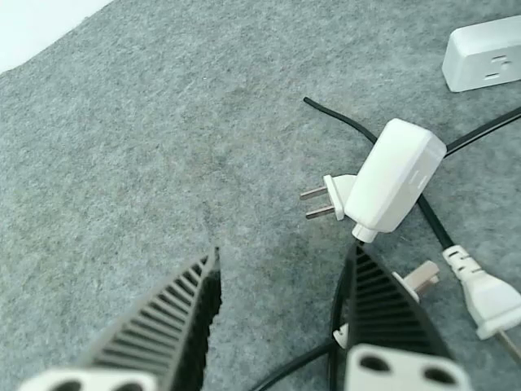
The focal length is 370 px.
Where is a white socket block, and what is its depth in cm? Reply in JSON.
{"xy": [486, 60], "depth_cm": 18.7}
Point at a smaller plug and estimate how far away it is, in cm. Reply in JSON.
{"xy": [481, 295], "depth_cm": 15.2}
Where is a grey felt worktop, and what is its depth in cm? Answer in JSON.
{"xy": [123, 123], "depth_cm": 28.8}
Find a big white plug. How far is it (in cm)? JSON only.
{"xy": [396, 180], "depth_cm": 15.7}
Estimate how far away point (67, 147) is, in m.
0.297
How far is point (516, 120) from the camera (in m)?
0.191
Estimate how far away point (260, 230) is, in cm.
20.8
